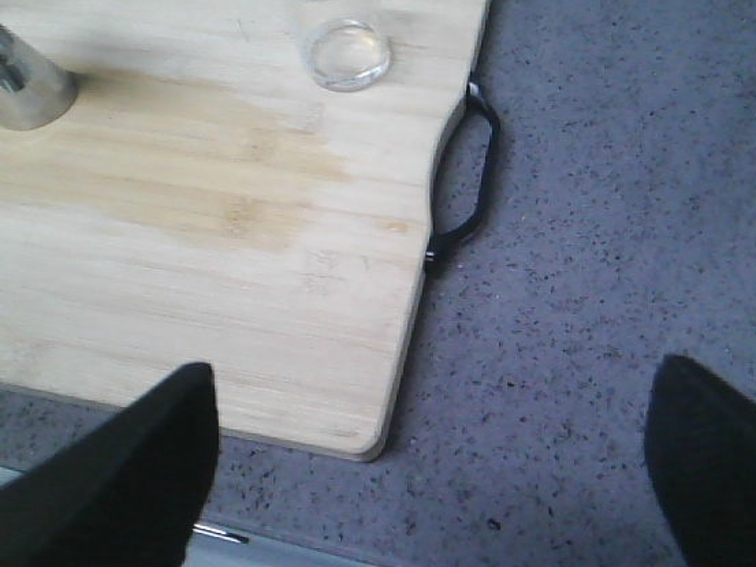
(1) What's the range from the camera to the black handle? A rough figure will do.
Solution: 289mm
